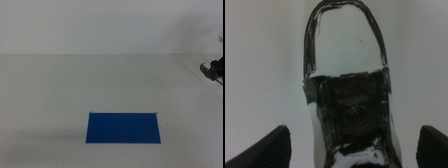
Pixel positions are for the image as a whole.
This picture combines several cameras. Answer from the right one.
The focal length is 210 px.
> Tell which is farther away: point (418, 102) or point (341, 90). Reply in plain English.
Point (418, 102) is deeper.
> Tell which is farther away: point (339, 17) or point (436, 99). Reply in plain English.
Point (436, 99) is deeper.
> Between point (322, 131) and the shoe at (351, 88), what's the distance? Reply in plain English.
Somewhere around 2.6 cm.
> How far would I have to move to get from point (341, 90) to point (418, 102) in a straight line? Reply in plain English.
Roughly 8.6 cm.
> Estimate how far from the lens the shoe at (351, 88) is. Reply in plain English.
Somewhere near 10.5 cm.
> What's the camera depth reading for point (322, 131)? Reply in plain English.
Close to 10.5 cm.
> What distance is point (311, 26) from the camera at? Reply in plain English.
11.3 cm or so.
> What distance is point (339, 131) from the camera at? Reply in plain English.
10.3 cm or so.
